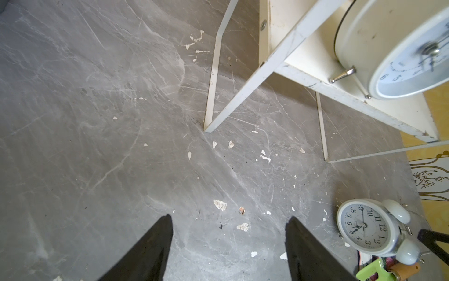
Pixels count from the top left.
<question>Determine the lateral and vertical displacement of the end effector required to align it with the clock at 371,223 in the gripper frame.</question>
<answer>To center the clock at 371,223 on the tool axis, the gripper moves 26.1 cm right and 16.8 cm down.</answer>
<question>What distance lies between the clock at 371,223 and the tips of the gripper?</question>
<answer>The fingertips are 33.3 cm from the clock at 371,223.</answer>
